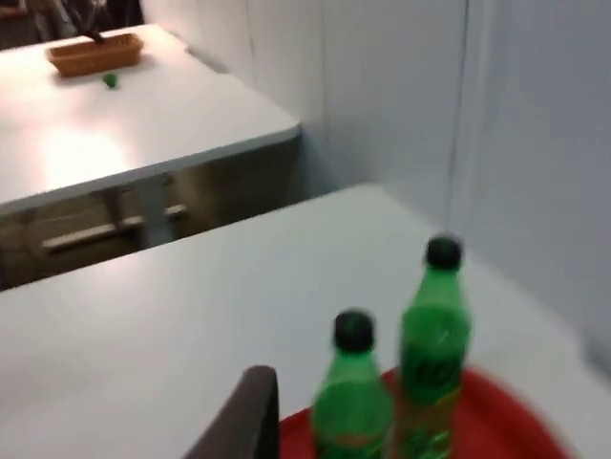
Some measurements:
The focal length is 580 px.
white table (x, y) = (192, 316)
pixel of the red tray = (506, 421)
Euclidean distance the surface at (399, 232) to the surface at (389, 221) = 39 mm.
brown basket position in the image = (94, 54)
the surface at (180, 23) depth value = 2125 mm.
